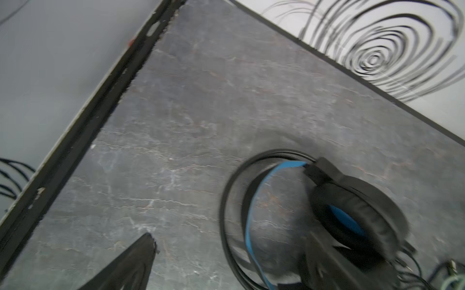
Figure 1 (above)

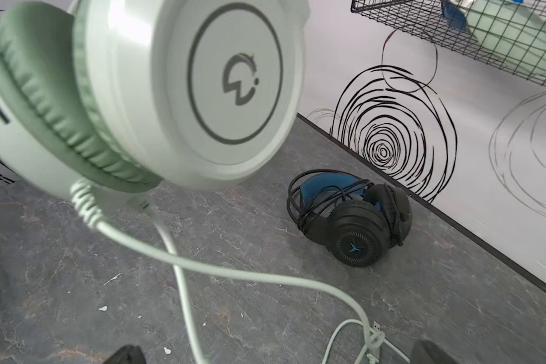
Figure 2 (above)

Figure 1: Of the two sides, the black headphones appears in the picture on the right.
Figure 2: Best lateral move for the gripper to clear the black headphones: left.
